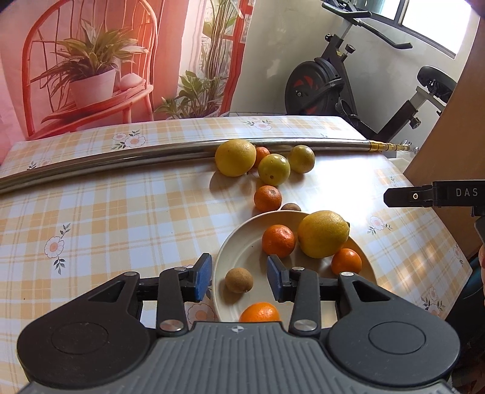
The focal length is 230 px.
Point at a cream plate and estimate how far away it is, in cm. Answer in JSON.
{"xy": [230, 255], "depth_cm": 23.6}
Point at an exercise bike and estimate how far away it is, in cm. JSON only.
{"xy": [346, 83], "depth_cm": 95.0}
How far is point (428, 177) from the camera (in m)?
0.435
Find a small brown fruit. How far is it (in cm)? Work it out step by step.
Location: (239, 280)
Edge pixels: (224, 280), (253, 280)
Apparent size = 253 - 224 = 29 px
True size ≈ 2.9 cm
Depth = focal length × true size / apparent size = 230 × 2.9 / 29 = 23.0 cm
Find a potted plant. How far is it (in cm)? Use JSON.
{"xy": [88, 79], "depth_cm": 41.5}
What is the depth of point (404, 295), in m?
0.247
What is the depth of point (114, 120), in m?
0.567
